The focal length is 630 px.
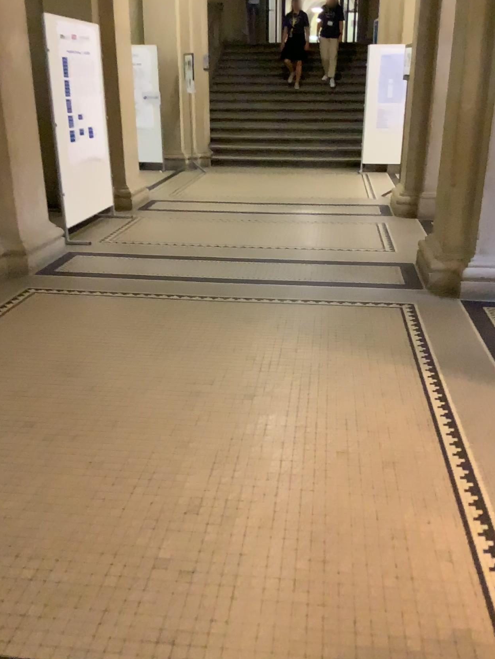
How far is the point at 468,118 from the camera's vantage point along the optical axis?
4094 mm

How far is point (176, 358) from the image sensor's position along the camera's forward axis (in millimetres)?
3404

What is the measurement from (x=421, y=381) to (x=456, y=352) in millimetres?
439

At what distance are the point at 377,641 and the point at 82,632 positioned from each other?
0.80 meters

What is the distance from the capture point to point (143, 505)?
2247 mm

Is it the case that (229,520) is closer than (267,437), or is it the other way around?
(229,520)

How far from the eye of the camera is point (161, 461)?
8.21ft

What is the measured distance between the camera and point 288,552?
2.02 meters

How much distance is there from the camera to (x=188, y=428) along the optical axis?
2725 millimetres

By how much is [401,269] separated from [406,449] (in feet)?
8.25

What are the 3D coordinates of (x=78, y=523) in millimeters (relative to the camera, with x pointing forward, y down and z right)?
(2159, 656, -571)

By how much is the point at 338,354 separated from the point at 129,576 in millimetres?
1837

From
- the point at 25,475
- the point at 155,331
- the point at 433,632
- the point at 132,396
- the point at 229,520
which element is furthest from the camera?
the point at 155,331

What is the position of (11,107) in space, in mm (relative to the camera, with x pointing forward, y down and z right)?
(4742, -1703, -1810)

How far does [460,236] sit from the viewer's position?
433 centimetres

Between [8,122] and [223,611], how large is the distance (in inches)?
163

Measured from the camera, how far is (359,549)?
203cm

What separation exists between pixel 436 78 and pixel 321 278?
1707mm

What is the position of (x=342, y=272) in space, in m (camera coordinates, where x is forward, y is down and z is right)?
(4.77, -0.44, 0.72)

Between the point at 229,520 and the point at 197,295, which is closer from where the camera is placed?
the point at 229,520

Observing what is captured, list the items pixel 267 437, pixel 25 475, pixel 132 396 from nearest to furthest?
pixel 25 475 < pixel 267 437 < pixel 132 396

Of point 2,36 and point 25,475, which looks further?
point 2,36

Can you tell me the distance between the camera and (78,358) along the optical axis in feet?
11.2
